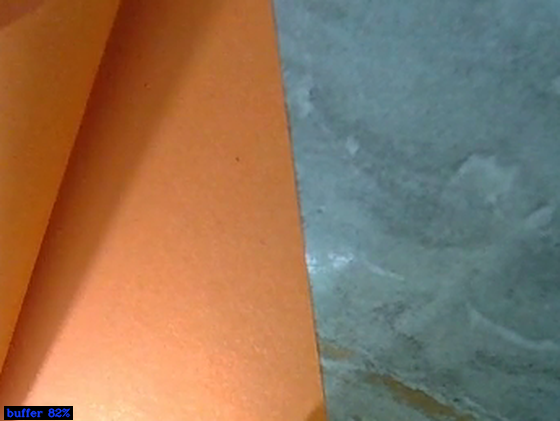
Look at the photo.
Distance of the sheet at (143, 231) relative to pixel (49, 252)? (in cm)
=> 2.1 centimeters
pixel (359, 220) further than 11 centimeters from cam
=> no
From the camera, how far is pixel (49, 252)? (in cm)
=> 9.6 centimeters
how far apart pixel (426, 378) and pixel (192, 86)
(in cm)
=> 4.2 centimeters
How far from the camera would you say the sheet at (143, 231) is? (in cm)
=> 8.4 centimeters
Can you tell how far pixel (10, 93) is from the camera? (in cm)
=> 7.4 centimeters
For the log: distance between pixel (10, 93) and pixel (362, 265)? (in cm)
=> 4.5 centimeters
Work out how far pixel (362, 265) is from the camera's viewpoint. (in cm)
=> 7.0 centimeters
